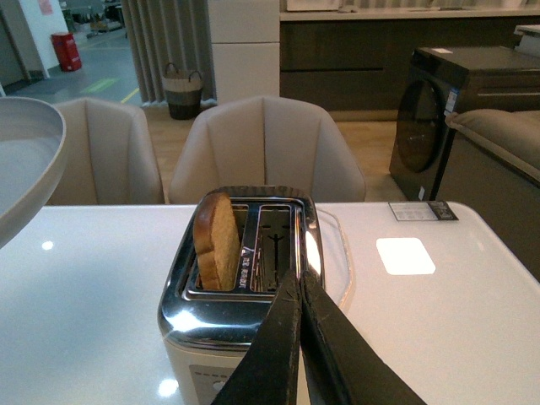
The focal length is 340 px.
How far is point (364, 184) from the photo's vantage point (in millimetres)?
840

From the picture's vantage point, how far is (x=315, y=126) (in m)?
0.88

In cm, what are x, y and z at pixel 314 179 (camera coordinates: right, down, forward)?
(11.9, -7.3, 90.4)

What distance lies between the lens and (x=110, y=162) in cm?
93.3

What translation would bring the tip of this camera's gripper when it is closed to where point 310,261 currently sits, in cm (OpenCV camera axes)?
(3.3, 3.3, 23.5)

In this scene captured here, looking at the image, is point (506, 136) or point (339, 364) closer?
point (339, 364)

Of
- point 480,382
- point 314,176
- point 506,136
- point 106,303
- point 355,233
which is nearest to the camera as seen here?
point 480,382

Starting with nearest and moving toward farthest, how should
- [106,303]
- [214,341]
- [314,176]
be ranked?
[214,341] < [106,303] < [314,176]

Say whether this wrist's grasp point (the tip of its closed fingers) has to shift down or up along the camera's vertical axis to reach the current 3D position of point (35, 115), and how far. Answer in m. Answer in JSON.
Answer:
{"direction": "up", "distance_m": 0.094}

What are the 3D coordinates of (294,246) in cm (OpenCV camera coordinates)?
(2.6, 4.2, 35.5)

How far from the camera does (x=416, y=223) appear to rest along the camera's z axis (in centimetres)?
69.9

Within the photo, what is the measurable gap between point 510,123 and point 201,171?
118.6cm

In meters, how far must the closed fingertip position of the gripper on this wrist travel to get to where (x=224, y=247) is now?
0.26

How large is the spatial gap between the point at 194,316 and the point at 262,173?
2.226 feet

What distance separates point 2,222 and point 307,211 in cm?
30.0

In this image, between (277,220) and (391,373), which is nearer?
(391,373)

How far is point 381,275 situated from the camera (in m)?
0.58

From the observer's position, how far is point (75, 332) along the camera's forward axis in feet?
1.60

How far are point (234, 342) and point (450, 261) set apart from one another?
0.50 m

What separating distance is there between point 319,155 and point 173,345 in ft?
2.28

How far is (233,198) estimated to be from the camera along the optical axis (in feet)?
1.42

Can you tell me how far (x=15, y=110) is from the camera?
0.27 m

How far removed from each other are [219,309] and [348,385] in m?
0.24

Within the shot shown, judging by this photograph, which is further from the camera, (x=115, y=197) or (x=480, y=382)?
(x=115, y=197)

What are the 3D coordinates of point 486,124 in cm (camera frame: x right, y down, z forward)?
(87.9, -33.4, 135.2)

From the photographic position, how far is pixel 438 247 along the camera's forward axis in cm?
63.8

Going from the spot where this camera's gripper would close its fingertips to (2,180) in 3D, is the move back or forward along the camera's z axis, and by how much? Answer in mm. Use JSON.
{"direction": "forward", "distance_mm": 144}
